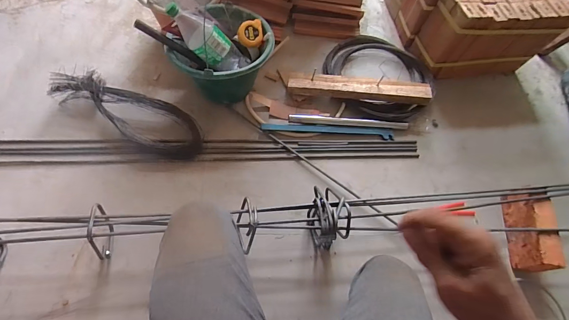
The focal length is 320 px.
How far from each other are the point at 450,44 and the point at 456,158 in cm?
32.0

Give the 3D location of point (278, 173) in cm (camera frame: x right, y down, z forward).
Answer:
(-1.8, 3.3, 84.2)

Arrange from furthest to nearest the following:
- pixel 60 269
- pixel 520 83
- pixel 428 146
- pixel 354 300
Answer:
1. pixel 520 83
2. pixel 428 146
3. pixel 60 269
4. pixel 354 300

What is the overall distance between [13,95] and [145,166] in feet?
1.570

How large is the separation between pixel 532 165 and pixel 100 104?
3.703 ft

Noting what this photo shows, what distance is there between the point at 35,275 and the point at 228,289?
50.8 centimetres

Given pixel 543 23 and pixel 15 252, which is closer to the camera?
pixel 15 252

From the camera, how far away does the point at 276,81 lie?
0.968 metres

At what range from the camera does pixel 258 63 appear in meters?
0.772

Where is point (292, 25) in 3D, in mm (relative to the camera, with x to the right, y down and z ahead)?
(27, -461, 1068)

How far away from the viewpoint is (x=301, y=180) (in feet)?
2.720

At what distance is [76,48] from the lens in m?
0.970

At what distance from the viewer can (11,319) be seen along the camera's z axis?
2.112 ft

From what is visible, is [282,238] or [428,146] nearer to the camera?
[282,238]

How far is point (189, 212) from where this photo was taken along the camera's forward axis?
53.8 centimetres

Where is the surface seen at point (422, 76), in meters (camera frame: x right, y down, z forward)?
(0.421, -0.258, 0.984)

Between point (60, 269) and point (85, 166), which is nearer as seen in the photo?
point (60, 269)

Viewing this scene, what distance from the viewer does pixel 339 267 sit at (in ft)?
2.565

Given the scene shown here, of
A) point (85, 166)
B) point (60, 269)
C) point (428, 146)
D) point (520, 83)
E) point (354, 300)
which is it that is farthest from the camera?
point (520, 83)

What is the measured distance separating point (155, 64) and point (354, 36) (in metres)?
0.660

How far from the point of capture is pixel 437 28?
3.027 feet

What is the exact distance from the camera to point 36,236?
69.9cm

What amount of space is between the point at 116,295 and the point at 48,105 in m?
0.567
